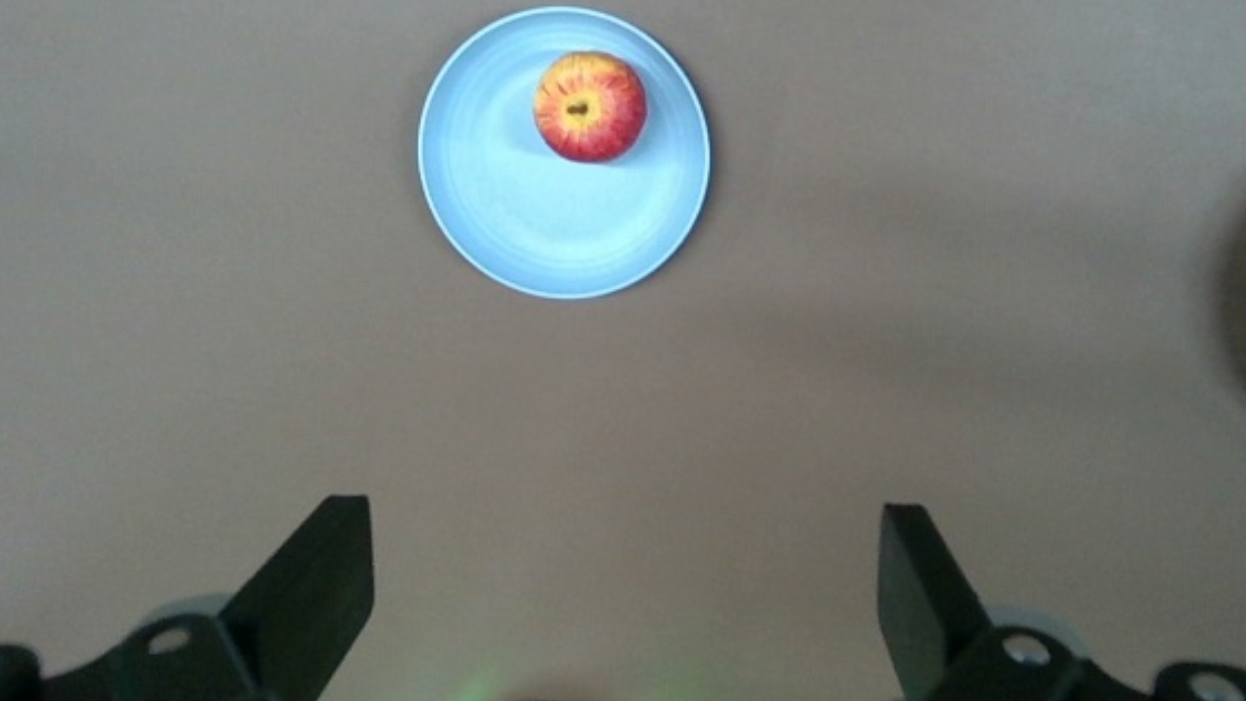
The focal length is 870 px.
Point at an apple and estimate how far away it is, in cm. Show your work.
Pixel: (588, 107)
Opposite edges: (532, 106), (646, 106)
Size in pixels = 646 - 532 = 114 px
Physical size ≈ 7.2 cm
Distance = focal length · physical size / size in pixels = 870 · 7.2 / 114 = 54.9 cm
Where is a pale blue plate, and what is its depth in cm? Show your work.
Pixel: (557, 228)
Opposite edges: (565, 7), (565, 297)
Size in pixels = 297 - 7 = 290 px
Physical size ≈ 19.9 cm
Distance = focal length · physical size / size in pixels = 870 · 19.9 / 290 = 59.7 cm
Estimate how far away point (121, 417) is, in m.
0.658
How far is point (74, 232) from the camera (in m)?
0.629
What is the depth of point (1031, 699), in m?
0.096
